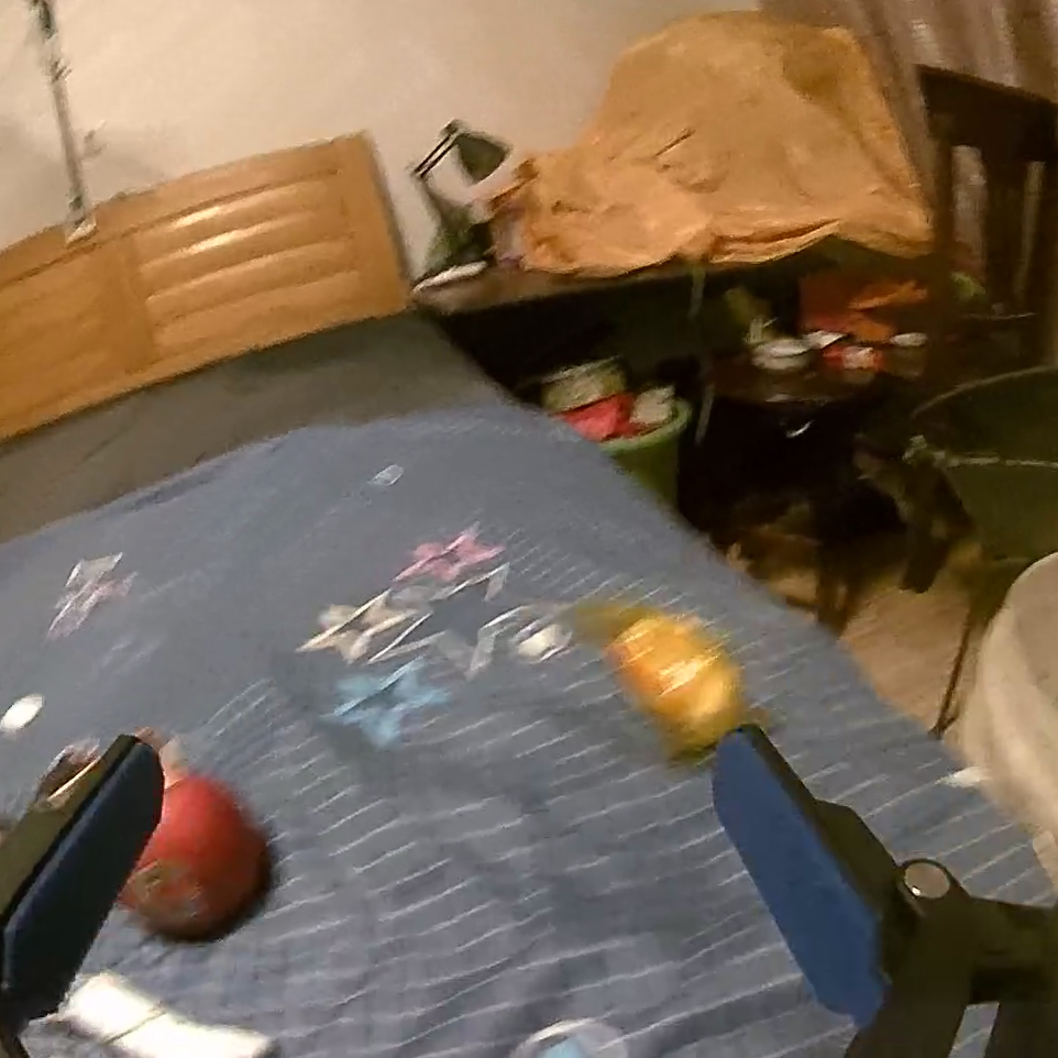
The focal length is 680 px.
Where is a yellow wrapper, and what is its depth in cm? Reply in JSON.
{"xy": [679, 670], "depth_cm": 29.2}
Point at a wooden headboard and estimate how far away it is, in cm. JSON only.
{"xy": [150, 289], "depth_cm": 161.0}
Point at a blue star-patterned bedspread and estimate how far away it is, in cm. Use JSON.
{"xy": [434, 932], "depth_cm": 23.5}
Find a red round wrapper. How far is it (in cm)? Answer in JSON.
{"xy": [200, 858], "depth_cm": 25.2}
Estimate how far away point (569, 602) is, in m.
0.414
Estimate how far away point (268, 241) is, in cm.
163.0
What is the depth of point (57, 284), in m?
1.552
